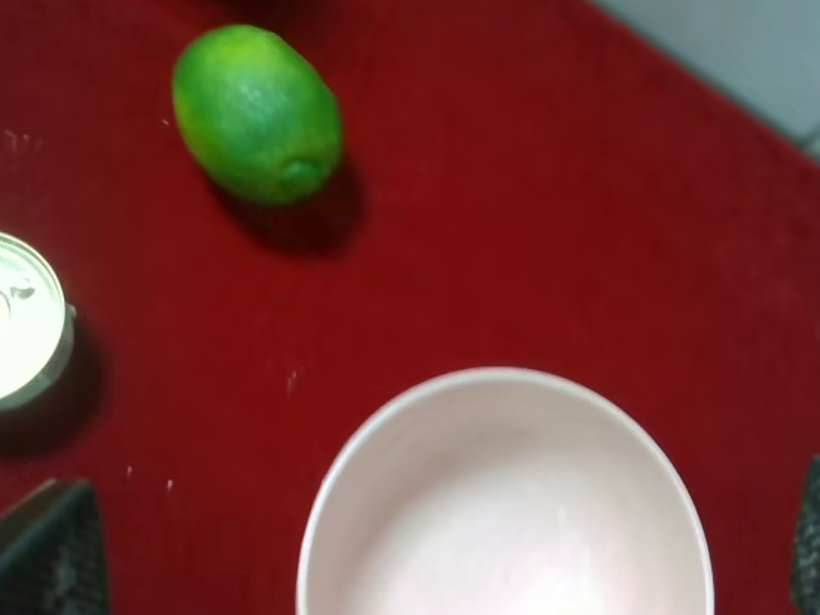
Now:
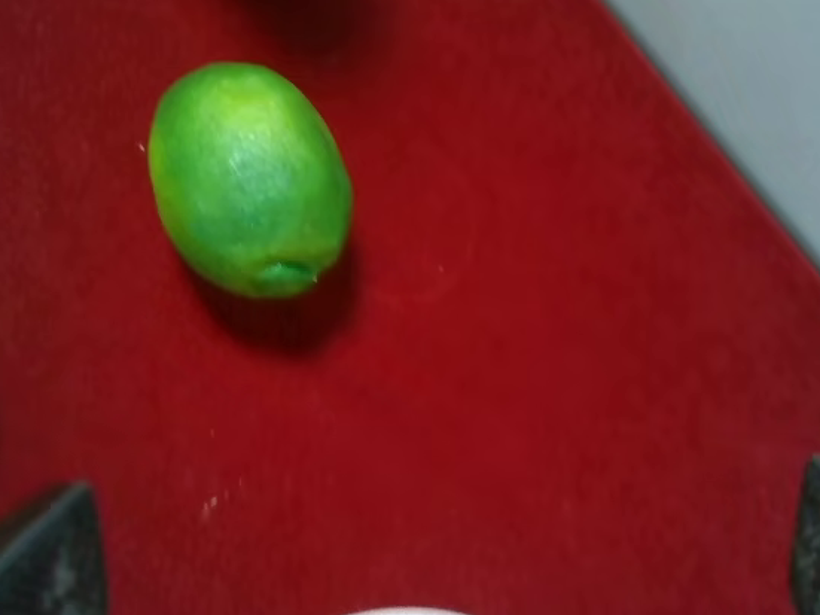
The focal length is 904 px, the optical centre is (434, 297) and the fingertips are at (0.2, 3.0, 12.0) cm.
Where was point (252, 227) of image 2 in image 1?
[269, 134]
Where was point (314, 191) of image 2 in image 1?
[309, 99]
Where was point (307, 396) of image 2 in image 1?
[343, 283]
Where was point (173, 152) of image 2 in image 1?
[194, 97]
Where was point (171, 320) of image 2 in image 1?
[221, 244]
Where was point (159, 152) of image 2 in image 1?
[183, 101]
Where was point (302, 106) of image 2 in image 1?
[283, 43]
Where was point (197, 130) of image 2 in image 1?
[209, 74]
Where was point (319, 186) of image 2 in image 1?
[312, 96]
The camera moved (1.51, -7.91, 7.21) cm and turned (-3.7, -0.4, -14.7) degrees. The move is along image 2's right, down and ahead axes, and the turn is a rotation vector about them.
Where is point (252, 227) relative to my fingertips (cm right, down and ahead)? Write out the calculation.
Match in image 1: (269, 134)
Lens distortion: small
Corrected for the turn = (269, 134) rotated by (3.7, 0.4, 14.7) degrees = (328, 37)
Shift in y = 37 - 227 = -190 px
Pixels from centre = 37 - 297 = -260 px
Depth = (focal length * move down - pixels from centre * move ahead) / shift = (904 * (-7.91) - (-260) * 7.21) / (-190) = (-7150.64 - (-1874.6)) / (-190) = -5276.04 / (-190) = 27.8 cm
Right of the camera = (x - centre x) * depth / focal length = (252 - 434) * 27.8 / 904 = -5.6 cm
Down from the camera = (y - centre y) * depth / focal length = (227 - 297) * 27.8 / 904 = -2.2 cm
Offset = (right, down, depth) - fingertips = (-5.6, -2.2, 27.8) - (0.2, 3.0, 12.0) = (-5.8, -5.2, 15.8) cm
Is that point where the fingertips would close? no
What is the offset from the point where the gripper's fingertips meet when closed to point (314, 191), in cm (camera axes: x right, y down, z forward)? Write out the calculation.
Match in image 1: (309, 99)
Lens distortion: small
Corrected for the turn = (309, 99) rotated by (3.7, 0.4, 14.7) degrees = (376, 13)
Shift in y = 13 - 191 = -178 px
Pixels from centre = 13 - 297 = -284 px
Depth = (focal length * move down - pixels from centre * move ahead) / shift = (904 * (-7.91) - (-284) * 7.21) / (-178) = (-7150.64 - (-2047.64)) / (-178) = -5103 / (-178) = 28.7 cm
Right of the camera = (x - centre x) * depth / focal length = (314 - 434) * 28.7 / 904 = -3.8 cm
Down from the camera = (y - centre y) * depth / focal length = (191 - 297) * 28.7 / 904 = -3.4 cm
Offset = (right, down, depth) - fingertips = (-3.8, -3.4, 28.7) - (0.2, 3.0, 12.0) = (-4.0, -6.4, 16.7) cm
Is that point where the fingertips would close? no
